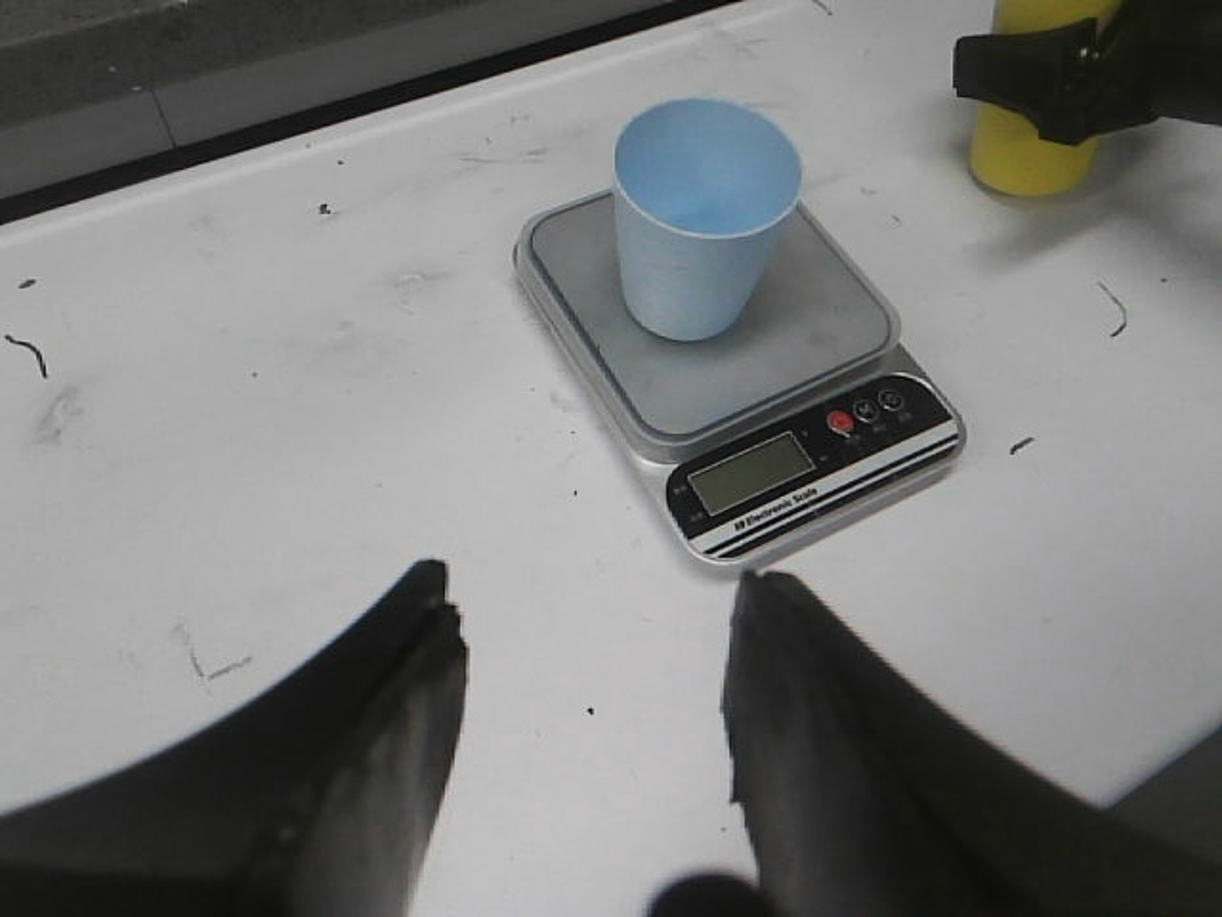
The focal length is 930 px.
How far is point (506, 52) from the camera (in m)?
0.578
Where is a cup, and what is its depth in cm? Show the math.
Pixel: (707, 170)
Edge pixels: (701, 339), (711, 99)
Apparent size = sqrt((711 - 701)**2 + (339 - 99)**2) = 240 px
Physical size ~ 10.0 cm
Depth = focal length * physical size / apparent size = 930 * 10.0 / 240 = 38.8 cm
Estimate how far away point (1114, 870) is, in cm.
6.3
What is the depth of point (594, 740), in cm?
36.4
